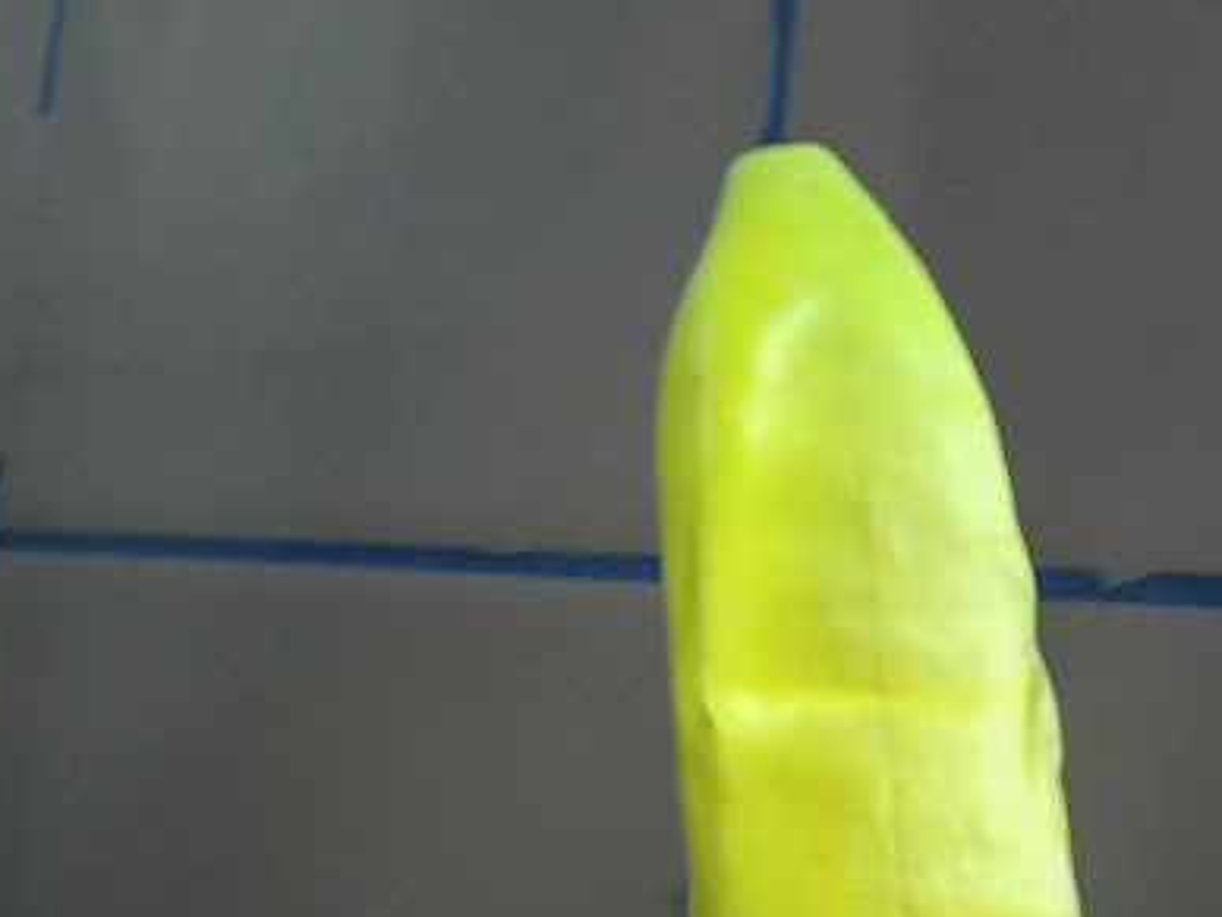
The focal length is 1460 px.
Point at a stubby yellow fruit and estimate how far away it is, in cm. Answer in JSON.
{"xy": [870, 742], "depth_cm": 13.1}
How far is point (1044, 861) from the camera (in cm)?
13.2
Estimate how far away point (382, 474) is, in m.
0.572
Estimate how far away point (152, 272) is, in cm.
64.7
